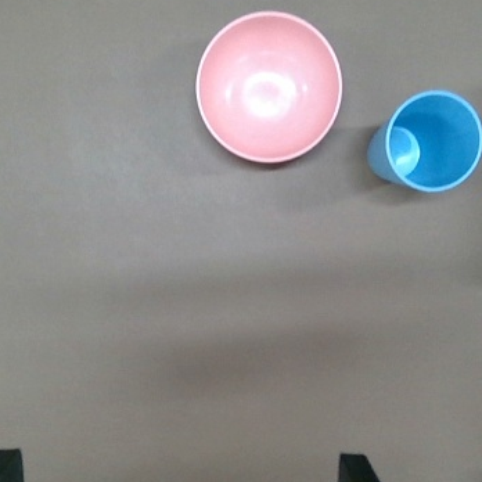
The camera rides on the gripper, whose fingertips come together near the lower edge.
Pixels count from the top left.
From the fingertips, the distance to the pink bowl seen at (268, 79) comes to 45 centimetres.
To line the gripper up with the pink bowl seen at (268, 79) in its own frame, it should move 6 centimetres right and 20 centimetres up.
